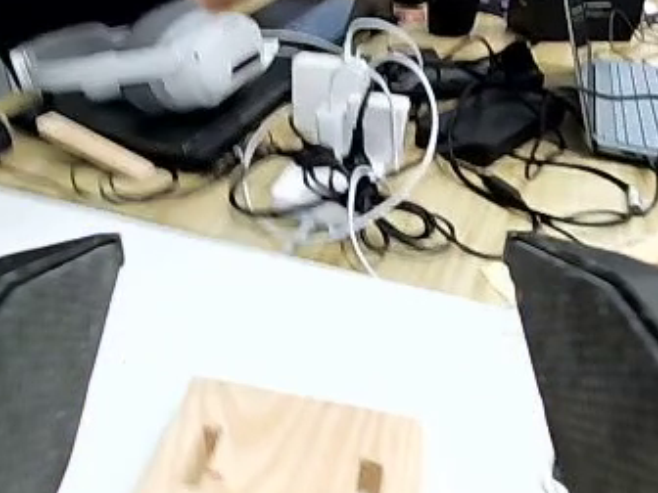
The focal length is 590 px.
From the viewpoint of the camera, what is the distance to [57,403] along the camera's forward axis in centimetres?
7.9

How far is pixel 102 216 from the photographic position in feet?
1.755

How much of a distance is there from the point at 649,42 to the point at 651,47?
0.028 m

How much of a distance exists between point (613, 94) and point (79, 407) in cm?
82.9

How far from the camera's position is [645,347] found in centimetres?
6.6

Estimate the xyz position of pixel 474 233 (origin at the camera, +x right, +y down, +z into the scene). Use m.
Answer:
(0.131, -0.012, 0.537)

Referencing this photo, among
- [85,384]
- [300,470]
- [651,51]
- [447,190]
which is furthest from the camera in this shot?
[651,51]

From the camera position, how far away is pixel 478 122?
0.675 metres

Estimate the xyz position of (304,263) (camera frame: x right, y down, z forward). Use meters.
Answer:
(-0.020, 0.013, 0.484)

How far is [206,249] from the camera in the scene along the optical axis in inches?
19.55

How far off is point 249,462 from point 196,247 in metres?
0.232

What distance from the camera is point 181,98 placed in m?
0.640

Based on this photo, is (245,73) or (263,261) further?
(245,73)

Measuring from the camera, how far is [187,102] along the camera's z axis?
64.6cm

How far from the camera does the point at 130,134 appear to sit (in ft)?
2.084

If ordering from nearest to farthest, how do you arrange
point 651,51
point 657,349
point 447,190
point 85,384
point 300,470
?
point 657,349, point 85,384, point 300,470, point 447,190, point 651,51

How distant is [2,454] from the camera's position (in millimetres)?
67

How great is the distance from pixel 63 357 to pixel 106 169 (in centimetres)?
57.1

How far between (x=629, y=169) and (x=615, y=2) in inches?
20.06

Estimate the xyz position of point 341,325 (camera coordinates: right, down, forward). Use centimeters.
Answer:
(0.9, 5.6, 42.8)

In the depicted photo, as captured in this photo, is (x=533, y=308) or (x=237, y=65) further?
(x=237, y=65)

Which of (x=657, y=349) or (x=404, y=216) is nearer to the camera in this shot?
(x=657, y=349)

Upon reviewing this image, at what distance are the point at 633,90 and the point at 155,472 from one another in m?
0.763
